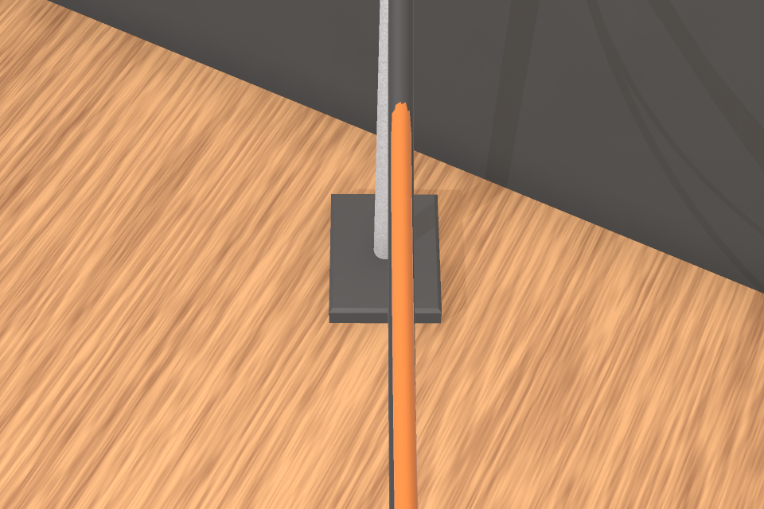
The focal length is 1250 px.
(1) Compute the norm of the vector from the spot at pixel (x=602, y=67) to the spot at pixel (x=368, y=294). Report lengths in cm. Digits only.
Solution: 17.4
(2) Estimate depth: the spot at pixel (x=629, y=472). Report lengths in cm. Digits only.
Solution: 64.2
(3) Give the depth of the spot at pixel (x=256, y=249) relative to the camera. Report lengths in cm. Digits only.
Solution: 71.2
(4) What distance is the spot at pixel (x=602, y=67) from the camera at in cm? Digits only.
Solution: 62.4
(5) How far is the spot at pixel (x=381, y=93) from where the picture was taken in cm? Digits only.
Solution: 57.6
(6) What's farther from the viewpoint: the spot at pixel (x=399, y=150) or the spot at pixel (x=385, y=211)?
Solution: spot at pixel (x=385, y=211)
(7) Please verify whether the lens is less than 100 cm from the spot at pixel (x=368, y=294).
Solution: Yes.
